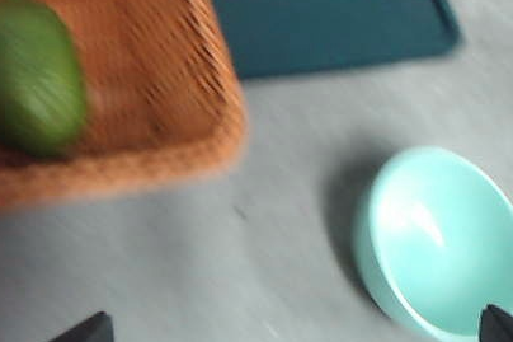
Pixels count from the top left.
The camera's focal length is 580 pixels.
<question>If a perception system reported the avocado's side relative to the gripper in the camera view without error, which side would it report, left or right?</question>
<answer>Left.</answer>
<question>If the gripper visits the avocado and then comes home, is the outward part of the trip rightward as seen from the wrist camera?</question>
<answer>No.</answer>
